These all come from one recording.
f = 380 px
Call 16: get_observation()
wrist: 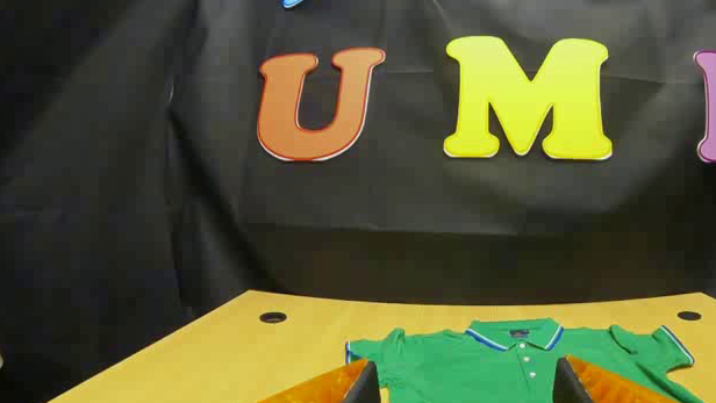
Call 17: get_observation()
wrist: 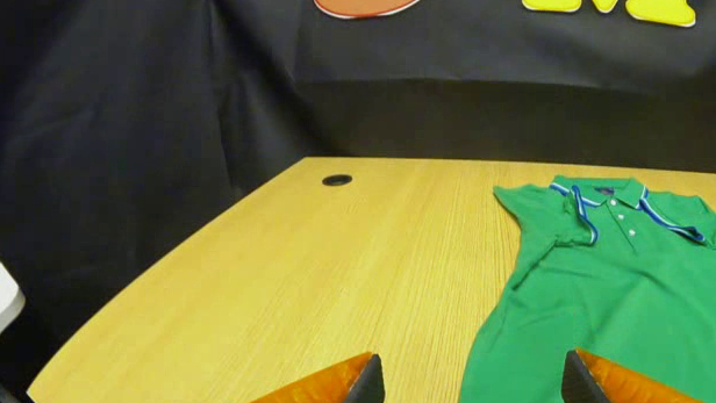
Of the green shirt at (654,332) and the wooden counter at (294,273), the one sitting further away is the wooden counter.
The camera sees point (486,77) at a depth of 61.9 centimeters.
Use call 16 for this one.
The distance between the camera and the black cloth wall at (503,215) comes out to 67.4 centimeters.
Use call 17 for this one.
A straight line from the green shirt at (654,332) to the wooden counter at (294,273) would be 35.3 centimeters long.
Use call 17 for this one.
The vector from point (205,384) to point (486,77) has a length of 66.6 centimeters.
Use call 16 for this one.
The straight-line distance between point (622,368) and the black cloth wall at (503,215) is 39.8 centimeters.
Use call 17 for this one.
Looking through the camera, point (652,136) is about 53.2 centimeters away.
